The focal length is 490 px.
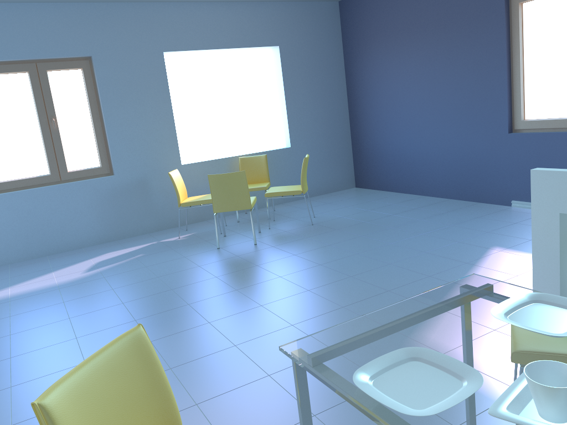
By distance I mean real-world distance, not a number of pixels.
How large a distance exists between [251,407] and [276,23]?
5.12 metres

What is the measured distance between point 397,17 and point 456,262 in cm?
338

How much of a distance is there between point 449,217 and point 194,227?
2.79 meters

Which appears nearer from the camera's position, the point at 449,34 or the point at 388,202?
the point at 449,34

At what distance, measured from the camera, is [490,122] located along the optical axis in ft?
15.9

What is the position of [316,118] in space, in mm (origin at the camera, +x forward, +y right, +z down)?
(6524, 438, -1247)

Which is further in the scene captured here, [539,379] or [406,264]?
[406,264]

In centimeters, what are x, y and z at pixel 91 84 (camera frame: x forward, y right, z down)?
(519, -203, -135)

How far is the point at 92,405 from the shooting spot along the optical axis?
103cm

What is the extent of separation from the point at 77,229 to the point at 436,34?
4.34m

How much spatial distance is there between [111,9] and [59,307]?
10.7 ft

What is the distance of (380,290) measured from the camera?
10.2ft

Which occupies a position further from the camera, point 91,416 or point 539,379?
point 91,416

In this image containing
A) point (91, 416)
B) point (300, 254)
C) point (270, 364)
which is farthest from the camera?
point (300, 254)

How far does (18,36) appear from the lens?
477cm

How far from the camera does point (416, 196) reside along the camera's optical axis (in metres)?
5.84

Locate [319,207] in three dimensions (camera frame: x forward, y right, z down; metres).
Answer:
(5.92, 0.43, -0.06)

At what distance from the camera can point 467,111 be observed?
5.05 meters

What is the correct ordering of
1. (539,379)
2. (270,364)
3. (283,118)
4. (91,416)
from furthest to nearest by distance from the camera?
(283,118), (270,364), (91,416), (539,379)

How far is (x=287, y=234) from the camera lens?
481 cm

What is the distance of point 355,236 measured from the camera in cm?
445

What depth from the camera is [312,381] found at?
7.13 feet

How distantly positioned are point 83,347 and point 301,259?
1.77 metres
